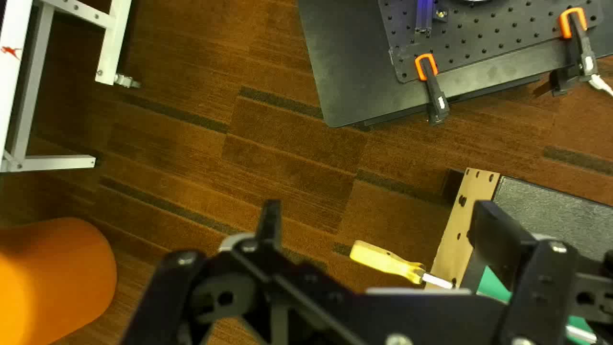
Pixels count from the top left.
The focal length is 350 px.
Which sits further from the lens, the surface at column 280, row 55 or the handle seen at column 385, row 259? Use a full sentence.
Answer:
Of the pair the handle seen at column 385, row 259 and the surface at column 280, row 55, the one farther out is the surface at column 280, row 55.
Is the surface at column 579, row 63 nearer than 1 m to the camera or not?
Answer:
Yes
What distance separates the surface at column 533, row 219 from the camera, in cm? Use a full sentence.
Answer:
Seen from the camera, the surface at column 533, row 219 lies at a depth of 51.4 cm.
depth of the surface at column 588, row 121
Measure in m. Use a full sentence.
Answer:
The surface at column 588, row 121 is at a depth of 1.309 m.
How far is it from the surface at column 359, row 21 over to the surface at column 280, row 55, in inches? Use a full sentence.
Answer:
The segment joining the surface at column 359, row 21 and the surface at column 280, row 55 has a length of 40.0 in.
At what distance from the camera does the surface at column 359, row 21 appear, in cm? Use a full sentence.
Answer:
The surface at column 359, row 21 sits 65.5 cm from the camera.
